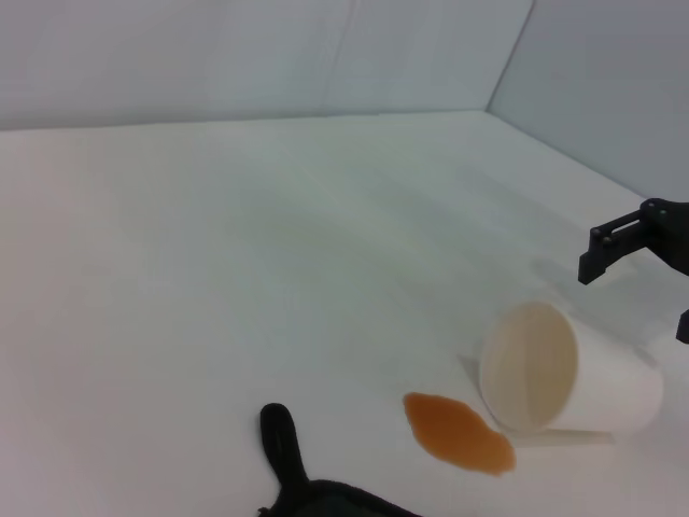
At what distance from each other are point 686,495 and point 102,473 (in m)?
0.314

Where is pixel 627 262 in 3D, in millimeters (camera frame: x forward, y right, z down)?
(652, 285, 1)

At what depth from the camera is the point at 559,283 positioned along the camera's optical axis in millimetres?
552

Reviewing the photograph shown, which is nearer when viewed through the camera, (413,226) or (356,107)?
(413,226)

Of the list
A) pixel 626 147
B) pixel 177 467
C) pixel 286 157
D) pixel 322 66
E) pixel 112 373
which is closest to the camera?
pixel 177 467

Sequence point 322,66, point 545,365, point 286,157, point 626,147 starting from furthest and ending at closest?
point 626,147
point 322,66
point 286,157
point 545,365

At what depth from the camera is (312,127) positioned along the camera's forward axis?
0.657 meters

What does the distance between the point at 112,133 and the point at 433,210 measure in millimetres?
276

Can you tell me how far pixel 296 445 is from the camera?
297 millimetres

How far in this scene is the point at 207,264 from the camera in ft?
1.292

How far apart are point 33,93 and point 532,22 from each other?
675mm

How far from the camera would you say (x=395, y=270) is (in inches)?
18.53

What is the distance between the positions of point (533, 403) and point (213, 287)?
0.627 feet

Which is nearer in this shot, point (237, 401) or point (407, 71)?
point (237, 401)

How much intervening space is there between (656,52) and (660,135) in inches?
3.94

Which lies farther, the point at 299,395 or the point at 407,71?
the point at 407,71

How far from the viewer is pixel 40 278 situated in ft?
1.091

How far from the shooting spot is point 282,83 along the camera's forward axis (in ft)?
2.055

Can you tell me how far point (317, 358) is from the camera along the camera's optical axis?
356mm

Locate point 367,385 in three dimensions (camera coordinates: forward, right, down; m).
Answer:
(0.353, 0.016, 0.067)

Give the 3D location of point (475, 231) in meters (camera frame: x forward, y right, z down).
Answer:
(0.583, 0.123, -0.027)

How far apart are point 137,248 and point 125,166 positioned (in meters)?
0.100

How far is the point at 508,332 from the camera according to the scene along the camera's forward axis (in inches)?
15.72
